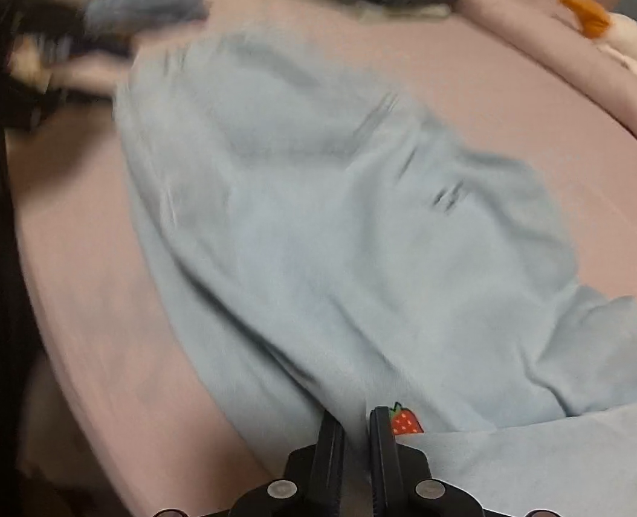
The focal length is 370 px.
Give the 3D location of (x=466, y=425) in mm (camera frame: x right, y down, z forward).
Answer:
(59, 66, 129)

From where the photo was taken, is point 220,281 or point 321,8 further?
point 321,8

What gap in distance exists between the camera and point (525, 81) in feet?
1.192

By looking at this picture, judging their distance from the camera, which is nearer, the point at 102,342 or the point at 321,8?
the point at 102,342

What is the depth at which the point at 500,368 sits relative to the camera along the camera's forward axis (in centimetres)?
14.4

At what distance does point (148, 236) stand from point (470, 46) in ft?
1.450

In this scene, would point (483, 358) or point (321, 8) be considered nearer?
point (483, 358)

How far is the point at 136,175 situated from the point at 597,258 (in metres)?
0.317

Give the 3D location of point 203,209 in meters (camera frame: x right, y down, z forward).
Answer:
(-0.056, -0.025, 0.174)

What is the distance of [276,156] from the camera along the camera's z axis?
8.00 inches

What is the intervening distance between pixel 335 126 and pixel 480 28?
17.09 inches

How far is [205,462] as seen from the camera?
12.2cm

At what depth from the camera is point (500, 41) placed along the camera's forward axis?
0.441 m

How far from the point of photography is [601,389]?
0.460ft

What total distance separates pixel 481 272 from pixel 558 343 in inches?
2.12

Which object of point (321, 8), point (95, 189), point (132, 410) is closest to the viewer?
point (132, 410)

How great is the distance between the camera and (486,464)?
119 millimetres

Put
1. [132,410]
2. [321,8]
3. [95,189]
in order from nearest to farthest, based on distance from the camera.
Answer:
[132,410] < [95,189] < [321,8]

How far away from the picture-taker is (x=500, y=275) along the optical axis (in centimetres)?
17.1

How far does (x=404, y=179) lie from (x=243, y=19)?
0.307 m

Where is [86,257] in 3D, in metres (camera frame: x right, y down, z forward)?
(-0.119, -0.005, 0.164)

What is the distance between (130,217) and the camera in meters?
0.179

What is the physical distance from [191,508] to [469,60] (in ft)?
1.545
